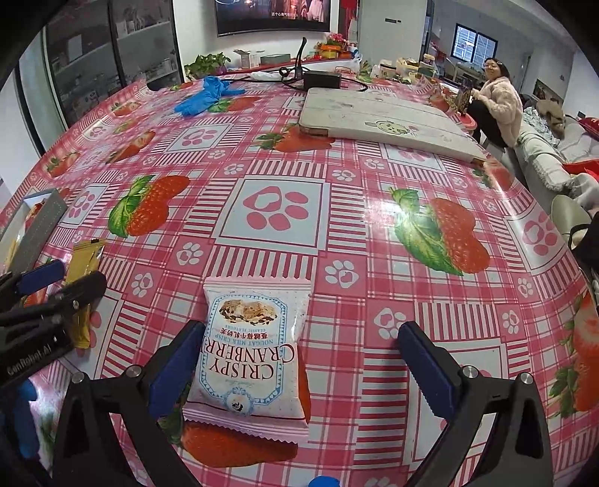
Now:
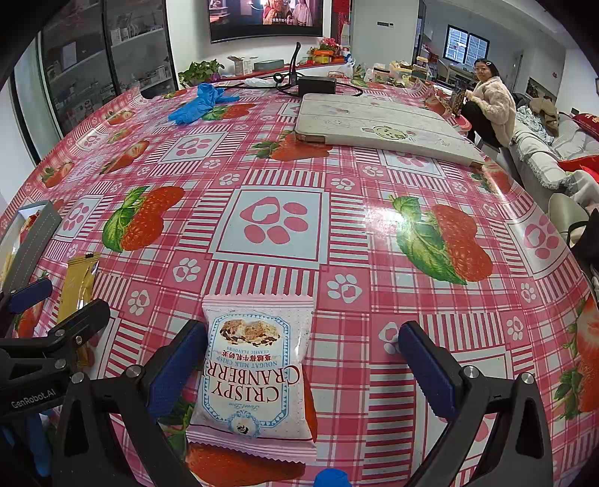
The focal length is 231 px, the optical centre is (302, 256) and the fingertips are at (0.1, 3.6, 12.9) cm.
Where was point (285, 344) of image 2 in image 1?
[281, 324]
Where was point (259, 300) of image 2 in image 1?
[258, 282]
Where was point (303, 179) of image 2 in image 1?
[305, 170]
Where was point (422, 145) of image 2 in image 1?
[423, 140]
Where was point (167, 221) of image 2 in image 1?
[172, 208]
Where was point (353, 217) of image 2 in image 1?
[353, 207]
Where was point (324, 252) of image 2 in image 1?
[322, 239]
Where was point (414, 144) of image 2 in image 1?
[416, 139]
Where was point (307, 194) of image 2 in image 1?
[308, 184]
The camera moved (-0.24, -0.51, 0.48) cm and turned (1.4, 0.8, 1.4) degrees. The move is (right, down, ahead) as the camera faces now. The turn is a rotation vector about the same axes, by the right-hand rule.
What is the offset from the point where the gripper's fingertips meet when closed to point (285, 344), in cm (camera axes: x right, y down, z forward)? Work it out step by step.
Same point in image 1: (281, 324)
Lens distortion: too large to triangulate
Depth ~ 9.4 cm
Right of the camera ~ -0.8 cm
Down from the camera ~ 3.8 cm
From the fingertips = (right, down, depth) - fingertips = (-0.8, 3.8, 9.4) - (0.1, 3.6, 12.9) = (-0.9, 0.2, -3.5) cm
Between the fingers? maybe
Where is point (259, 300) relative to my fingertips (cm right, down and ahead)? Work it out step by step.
Same point in image 1: (258, 282)
Lens distortion: small
With the camera's turn undone = (258, 282) rotated by (-1.4, -0.8, -1.4) degrees = (255, 289)
Disparity in y = 289 - 300 = -11 px
Pixels from centre = 289 - 256 = 33 px
Depth = (focal length * move down - pixels from centre * move ahead) / disparity = (231 * (-0.51) - 33 * 0.48) / (-11) = (-117.81 - 15.84) / (-11) = -133.65 / (-11) = 12.2 cm
Right of the camera = (x - centre x) * depth / focal length = (259 - 302) * 12.2 / 231 = -2.3 cm
Down from the camera = (y - centre y) * depth / focal length = (300 - 256) * 12.2 / 231 = 2.3 cm
From the fingertips = (right, down, depth) - fingertips = (-2.3, 2.3, 12.2) - (0.1, 3.6, 12.9) = (-2.4, -1.3, -0.7) cm
Between the fingers? maybe
